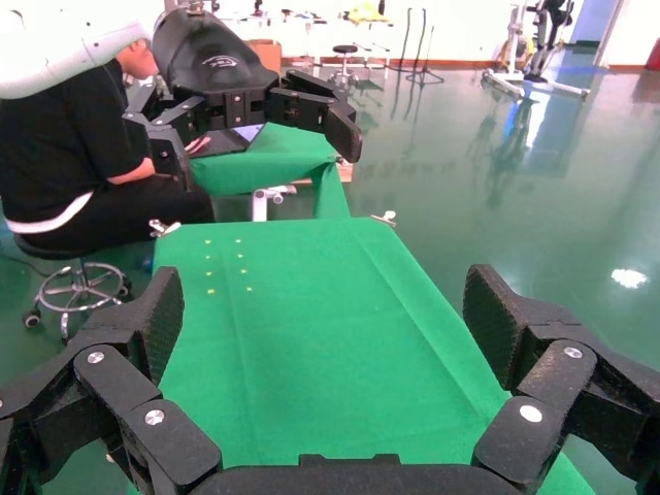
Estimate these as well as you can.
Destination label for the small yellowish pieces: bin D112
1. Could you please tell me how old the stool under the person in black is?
The photo can't show its age.
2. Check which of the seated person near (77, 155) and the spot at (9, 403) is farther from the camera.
the seated person near (77, 155)
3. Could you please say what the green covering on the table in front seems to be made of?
It seems to be made of fabric.
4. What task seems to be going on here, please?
A robot seems to be set up to handle the small yellowish pieces on the green surface, though nothing is visibly being gripped yet.
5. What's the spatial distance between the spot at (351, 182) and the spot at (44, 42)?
6.8 ft
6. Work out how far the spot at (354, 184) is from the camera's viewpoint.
8.1 ft
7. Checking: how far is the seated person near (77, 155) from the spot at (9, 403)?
3.9 ft
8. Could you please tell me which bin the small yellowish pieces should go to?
Bin D112
